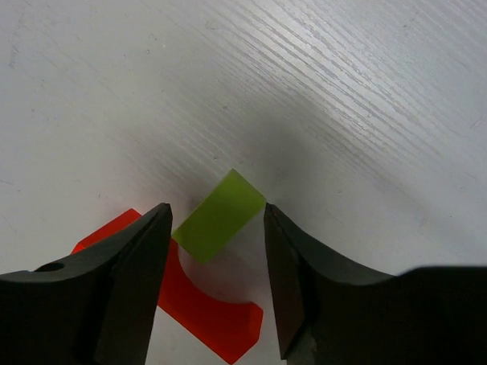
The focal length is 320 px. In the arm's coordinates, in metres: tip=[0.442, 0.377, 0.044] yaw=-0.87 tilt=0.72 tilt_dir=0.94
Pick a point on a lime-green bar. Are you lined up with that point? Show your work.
Lime-green bar: at (235, 200)
Where the gripper would land if lowered vertically: (226, 201)
Offset right in the image ≈ 0.005 m
Offset up in the image ≈ 0.001 m
Image right, in the arm's axes = (cos(yaw), sin(yaw)) = (cos(-0.87), sin(-0.87)) = (0.645, -0.764)
Image up, in the arm's axes = (-sin(yaw), cos(yaw)) = (0.764, 0.645)
Move = offset right · image right + offset up · image up = 0.005 · (0.645, -0.764) + 0.001 · (0.764, 0.645) = (0.004, -0.003) m
New position = tip + move = (0.442, 0.377) + (0.004, -0.003) = (0.446, 0.374) m
Distance to move = √(0.004² + (-0.003)²) = 0.005 m
Lined up (within 0.02 m)? 0.005 < 0.02, so yes
